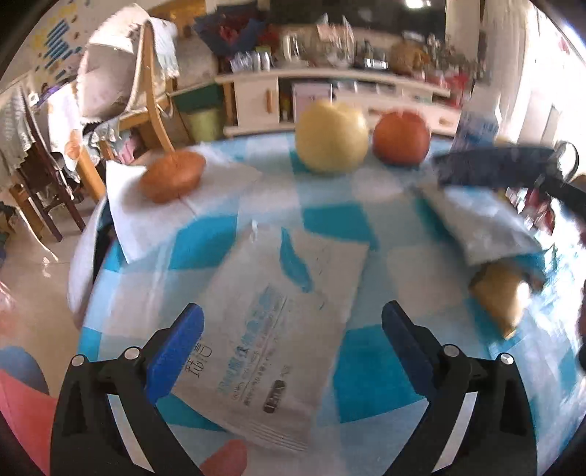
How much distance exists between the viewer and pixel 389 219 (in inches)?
7.39

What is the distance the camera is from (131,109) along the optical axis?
773mm

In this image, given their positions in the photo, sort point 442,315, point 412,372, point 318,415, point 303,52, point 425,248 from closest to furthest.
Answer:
point 412,372, point 318,415, point 442,315, point 425,248, point 303,52

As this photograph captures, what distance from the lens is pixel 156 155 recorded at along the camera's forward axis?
50.27 inches

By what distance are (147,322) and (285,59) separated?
1.316 meters

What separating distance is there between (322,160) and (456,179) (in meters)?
0.138

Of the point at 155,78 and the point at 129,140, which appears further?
the point at 129,140

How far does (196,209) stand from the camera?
202 mm

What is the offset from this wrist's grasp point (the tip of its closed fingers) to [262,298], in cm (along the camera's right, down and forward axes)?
(-2.1, 0.2, 1.2)

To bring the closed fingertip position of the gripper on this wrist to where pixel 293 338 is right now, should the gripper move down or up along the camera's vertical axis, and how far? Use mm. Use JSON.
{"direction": "down", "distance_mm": 22}

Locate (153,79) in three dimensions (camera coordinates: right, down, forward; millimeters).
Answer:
(-680, -783, 707)

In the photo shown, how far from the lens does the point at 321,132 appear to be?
0.618ft

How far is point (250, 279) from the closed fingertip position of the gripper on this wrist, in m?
0.038

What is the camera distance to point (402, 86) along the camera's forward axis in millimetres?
1028

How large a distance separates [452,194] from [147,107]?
1.256 meters

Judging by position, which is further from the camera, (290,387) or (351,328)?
(351,328)

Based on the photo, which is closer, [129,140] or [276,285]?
[276,285]

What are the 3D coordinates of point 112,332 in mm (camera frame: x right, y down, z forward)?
(-137, 68, 119)

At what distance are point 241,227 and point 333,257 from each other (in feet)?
0.262

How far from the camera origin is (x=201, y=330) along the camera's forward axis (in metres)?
0.102

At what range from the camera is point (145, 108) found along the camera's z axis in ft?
2.648

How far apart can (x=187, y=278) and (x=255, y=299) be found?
0.056 m

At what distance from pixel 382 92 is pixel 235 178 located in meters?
1.316

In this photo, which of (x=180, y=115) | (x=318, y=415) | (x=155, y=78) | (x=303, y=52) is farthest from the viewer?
(x=180, y=115)

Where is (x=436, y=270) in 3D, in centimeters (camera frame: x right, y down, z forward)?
(11.1, 2.2, 15.1)

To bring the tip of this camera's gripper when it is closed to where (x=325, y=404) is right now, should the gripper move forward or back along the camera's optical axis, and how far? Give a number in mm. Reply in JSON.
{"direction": "back", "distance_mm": 32}

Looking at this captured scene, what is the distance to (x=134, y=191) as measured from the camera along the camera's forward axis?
21.1cm
